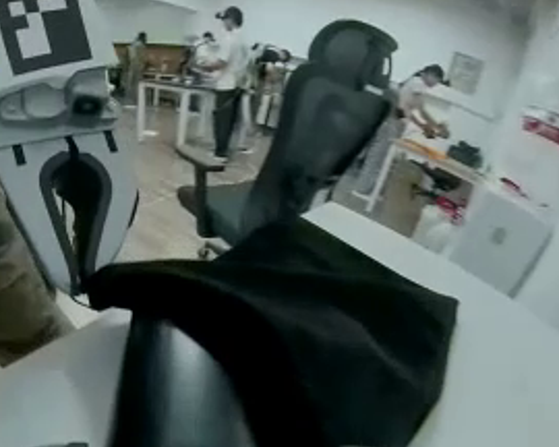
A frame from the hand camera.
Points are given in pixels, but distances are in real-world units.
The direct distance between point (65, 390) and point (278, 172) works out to 0.918 m.
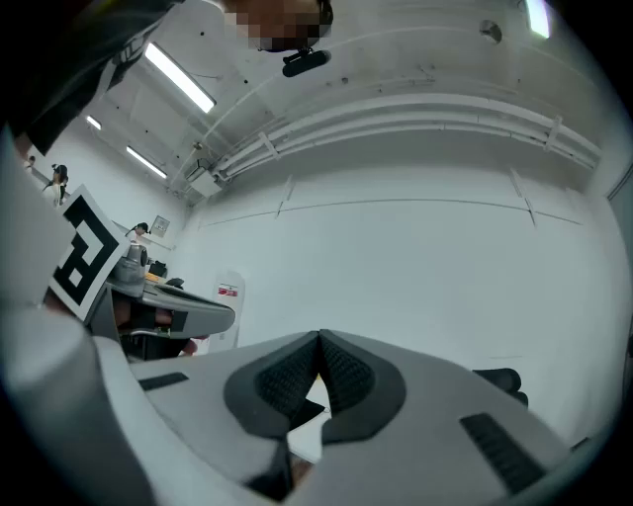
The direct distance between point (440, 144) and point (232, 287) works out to 2.703 m.
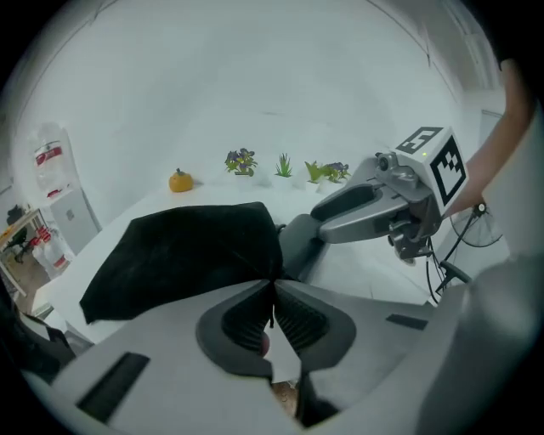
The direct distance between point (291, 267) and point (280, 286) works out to 0.032 m.
